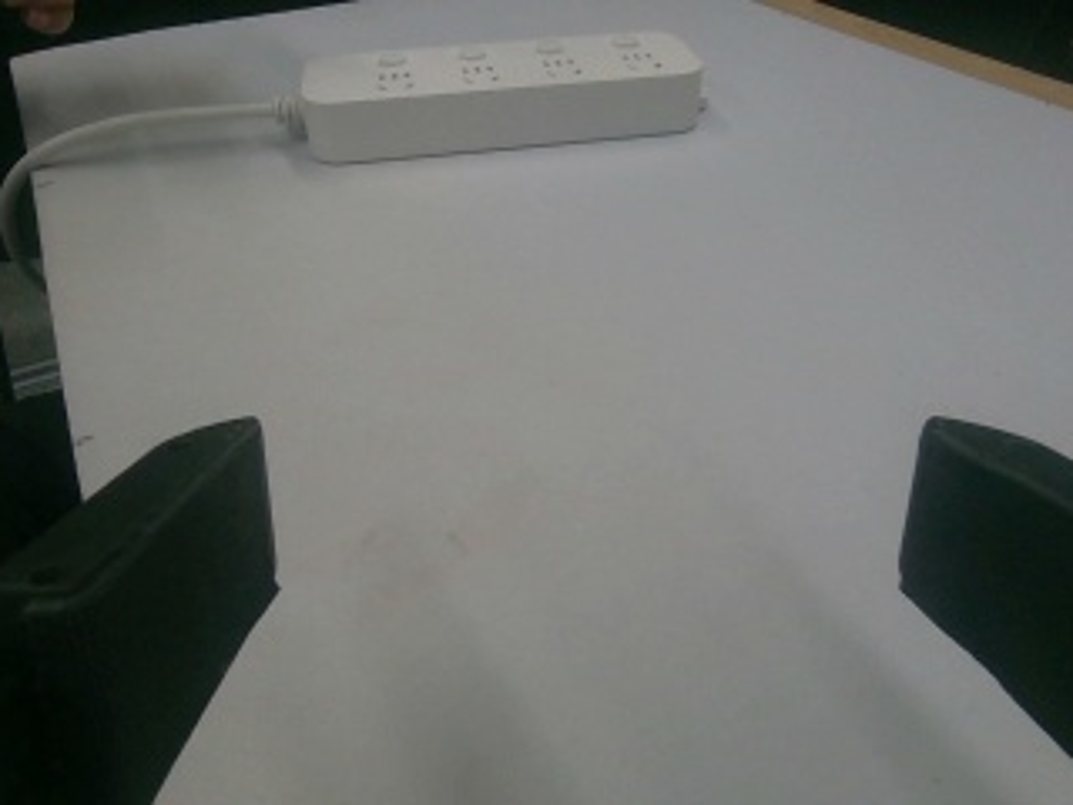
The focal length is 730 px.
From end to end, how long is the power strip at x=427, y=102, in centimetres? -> 19.6 cm
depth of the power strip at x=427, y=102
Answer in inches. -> 13.7 in
